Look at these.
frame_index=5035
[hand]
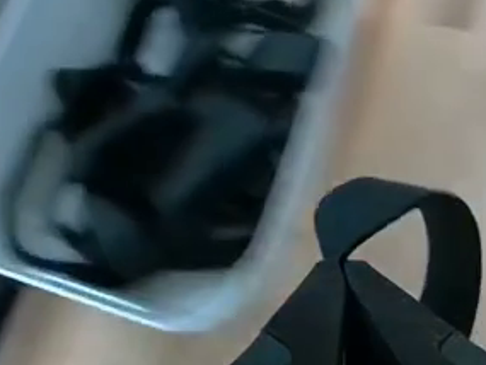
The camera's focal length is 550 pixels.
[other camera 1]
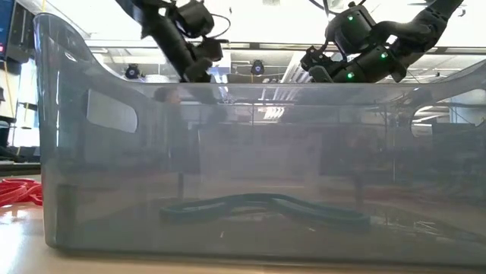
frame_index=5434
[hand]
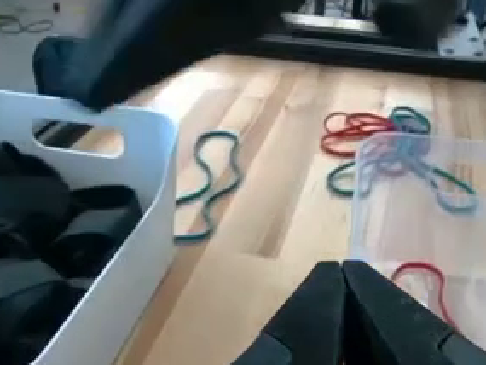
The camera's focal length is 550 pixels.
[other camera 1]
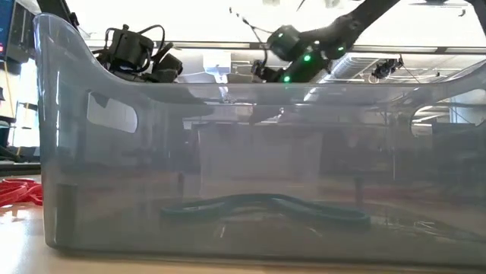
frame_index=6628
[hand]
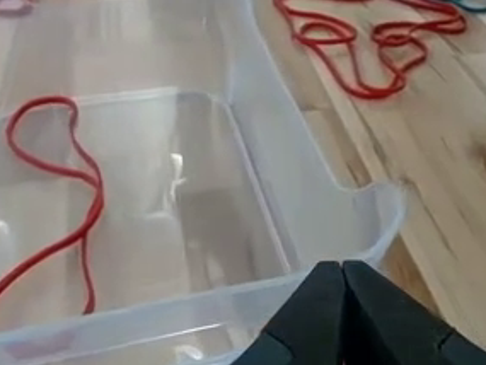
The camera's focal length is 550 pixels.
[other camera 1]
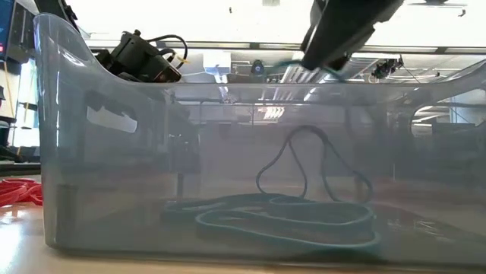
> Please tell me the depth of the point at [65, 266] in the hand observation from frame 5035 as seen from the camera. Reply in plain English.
That's 9.8in.
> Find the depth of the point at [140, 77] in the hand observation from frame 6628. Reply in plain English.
Its depth is about 12.0in.
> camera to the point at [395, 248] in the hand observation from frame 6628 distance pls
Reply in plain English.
That's 8.6in.
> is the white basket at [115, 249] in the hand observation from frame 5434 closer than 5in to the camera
no
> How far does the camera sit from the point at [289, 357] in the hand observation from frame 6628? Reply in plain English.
Its depth is about 2.6in.
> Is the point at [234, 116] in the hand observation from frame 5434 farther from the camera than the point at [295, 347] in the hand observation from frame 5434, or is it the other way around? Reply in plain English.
The point at [234, 116] in the hand observation from frame 5434 is the farther one.
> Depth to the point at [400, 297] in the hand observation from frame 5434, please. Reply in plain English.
That's 3.3in.
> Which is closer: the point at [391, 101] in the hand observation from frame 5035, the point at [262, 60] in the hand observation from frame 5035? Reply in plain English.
The point at [262, 60] in the hand observation from frame 5035 is closer.
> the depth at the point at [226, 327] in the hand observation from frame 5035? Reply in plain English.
It's roughly 10.3in from the lens.
